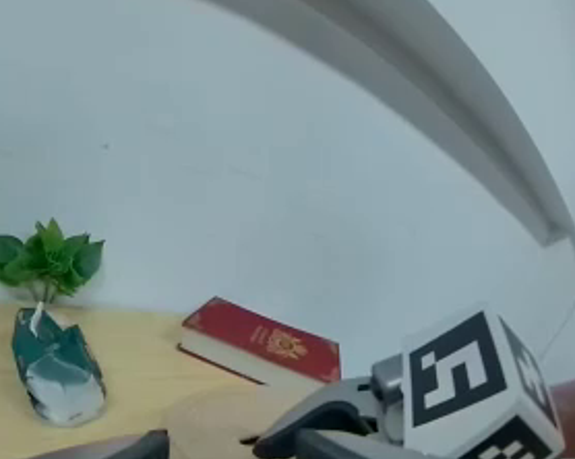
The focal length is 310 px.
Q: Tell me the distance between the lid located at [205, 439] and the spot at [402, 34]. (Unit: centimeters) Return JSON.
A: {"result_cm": 87.8}
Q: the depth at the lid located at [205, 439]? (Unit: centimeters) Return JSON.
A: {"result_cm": 22.2}
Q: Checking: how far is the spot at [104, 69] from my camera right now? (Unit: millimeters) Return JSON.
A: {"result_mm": 443}
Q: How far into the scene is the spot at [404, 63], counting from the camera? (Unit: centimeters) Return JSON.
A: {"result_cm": 77.0}
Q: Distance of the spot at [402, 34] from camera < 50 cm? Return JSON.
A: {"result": false}
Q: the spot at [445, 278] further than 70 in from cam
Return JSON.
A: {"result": false}
